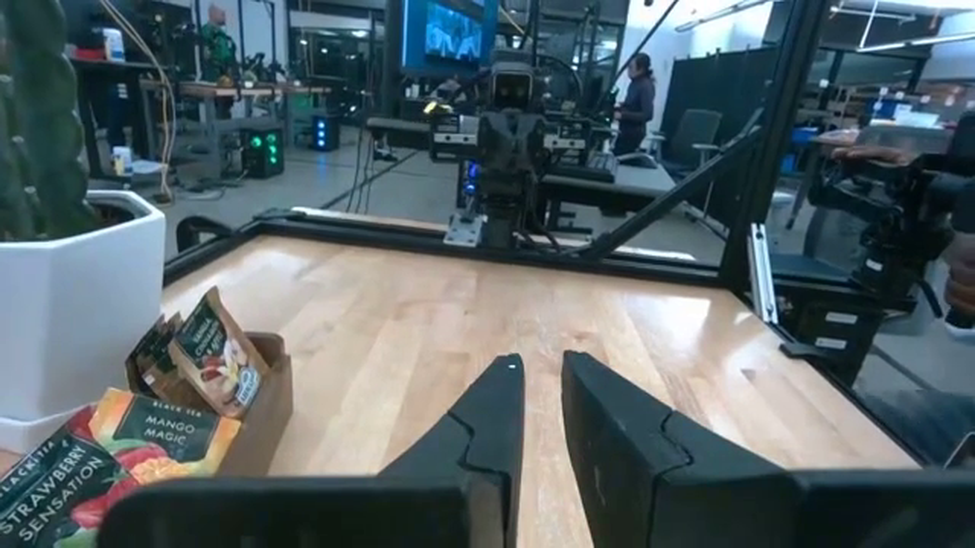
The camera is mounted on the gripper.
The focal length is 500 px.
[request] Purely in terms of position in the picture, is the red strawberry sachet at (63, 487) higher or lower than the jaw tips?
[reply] lower
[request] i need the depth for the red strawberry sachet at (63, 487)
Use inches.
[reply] 8.0
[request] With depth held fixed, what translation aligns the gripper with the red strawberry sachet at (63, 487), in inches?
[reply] 7.4 to the left / 3.8 down
